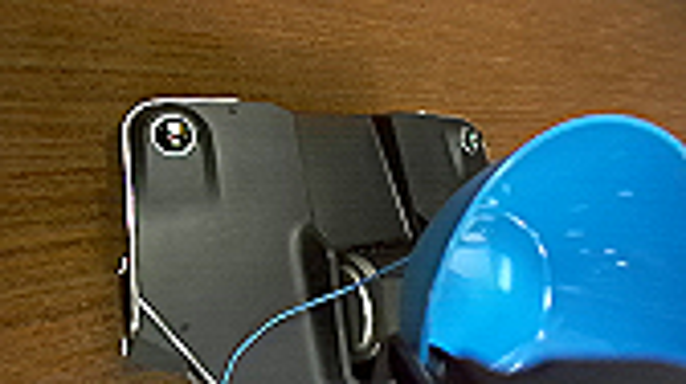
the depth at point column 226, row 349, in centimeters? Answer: Estimated at 42.0 centimeters.
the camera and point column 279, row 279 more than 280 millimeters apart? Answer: yes
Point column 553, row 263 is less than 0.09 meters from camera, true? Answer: no
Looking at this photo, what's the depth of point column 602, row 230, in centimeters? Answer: Its depth is about 18.6 centimeters.
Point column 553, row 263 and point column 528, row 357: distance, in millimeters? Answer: The distance is about 52 millimeters.
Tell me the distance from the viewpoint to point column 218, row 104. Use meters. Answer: About 0.511 meters from the camera.
